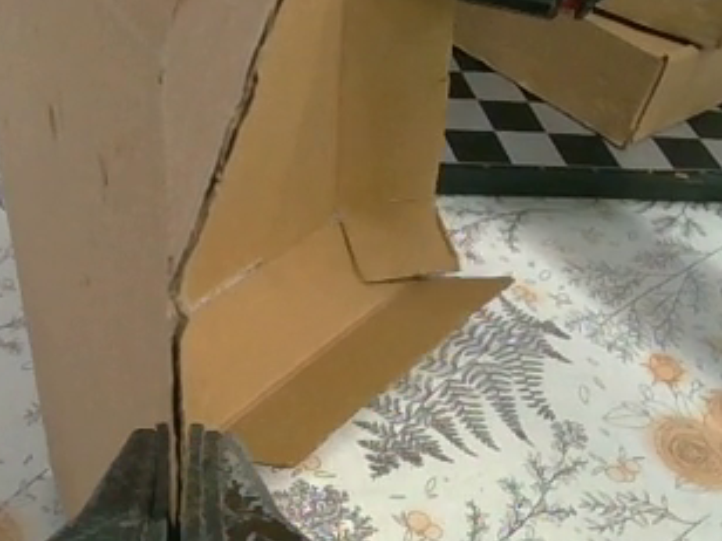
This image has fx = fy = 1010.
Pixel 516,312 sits 56.0 cm from the camera.
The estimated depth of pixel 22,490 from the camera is 39.9 cm.
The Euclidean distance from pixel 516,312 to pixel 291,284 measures 12.9 cm.
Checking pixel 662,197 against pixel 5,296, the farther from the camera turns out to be pixel 662,197.
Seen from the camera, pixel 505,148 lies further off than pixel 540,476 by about 17.1 cm.
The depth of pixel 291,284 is 51.0 cm.
